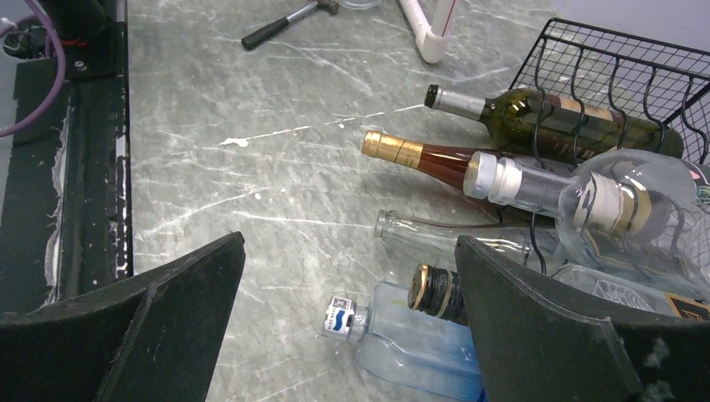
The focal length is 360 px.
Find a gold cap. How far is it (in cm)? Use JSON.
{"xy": [385, 146], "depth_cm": 38.7}
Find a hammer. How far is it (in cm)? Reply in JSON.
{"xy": [267, 31], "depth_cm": 53.4}
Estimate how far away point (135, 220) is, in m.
0.387
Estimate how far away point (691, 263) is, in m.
0.222
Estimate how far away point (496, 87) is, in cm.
53.2
